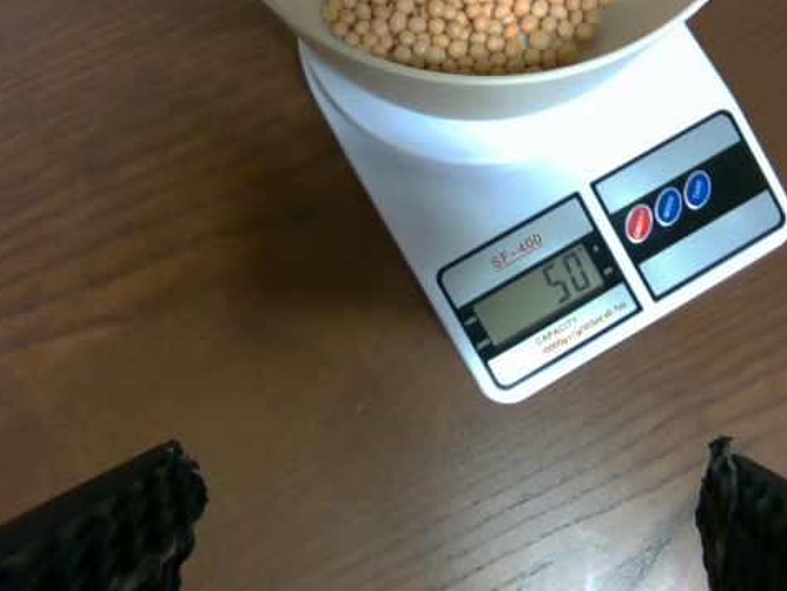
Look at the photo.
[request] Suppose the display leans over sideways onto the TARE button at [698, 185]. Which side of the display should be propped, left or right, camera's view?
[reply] right
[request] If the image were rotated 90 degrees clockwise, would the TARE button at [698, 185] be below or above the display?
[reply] below
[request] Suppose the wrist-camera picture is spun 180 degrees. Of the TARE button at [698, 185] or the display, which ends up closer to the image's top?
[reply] the display
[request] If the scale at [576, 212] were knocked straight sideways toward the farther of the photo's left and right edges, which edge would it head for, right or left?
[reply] left
